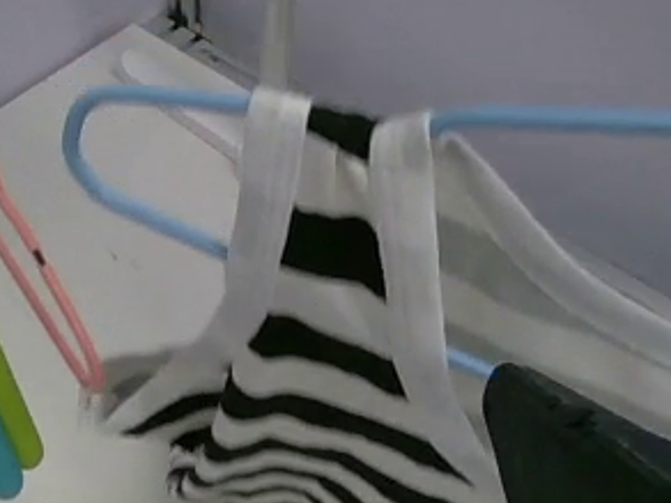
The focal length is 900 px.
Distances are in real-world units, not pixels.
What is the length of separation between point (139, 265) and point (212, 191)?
0.324ft

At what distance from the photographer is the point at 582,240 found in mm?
827

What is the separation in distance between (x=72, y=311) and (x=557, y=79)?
1.391 feet

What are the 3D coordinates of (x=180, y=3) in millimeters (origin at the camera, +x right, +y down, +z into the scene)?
(-164, -260, 937)

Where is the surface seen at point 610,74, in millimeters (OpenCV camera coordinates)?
(207, -134, 709)

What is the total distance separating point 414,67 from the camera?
827 mm

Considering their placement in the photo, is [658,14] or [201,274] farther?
[201,274]

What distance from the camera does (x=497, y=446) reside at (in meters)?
0.159

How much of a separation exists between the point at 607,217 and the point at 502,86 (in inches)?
5.69

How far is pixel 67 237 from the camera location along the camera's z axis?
0.716 metres

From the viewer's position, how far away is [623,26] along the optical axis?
2.225ft

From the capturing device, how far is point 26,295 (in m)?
0.659

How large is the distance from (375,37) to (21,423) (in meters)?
0.648

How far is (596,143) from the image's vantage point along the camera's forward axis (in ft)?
2.483

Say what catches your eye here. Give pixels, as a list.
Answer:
- striped cloth [334,384]
- blue hanger [656,125]
- white straps [276,178]

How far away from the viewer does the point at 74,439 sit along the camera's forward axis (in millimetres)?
603

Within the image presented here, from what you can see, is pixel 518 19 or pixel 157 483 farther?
pixel 518 19
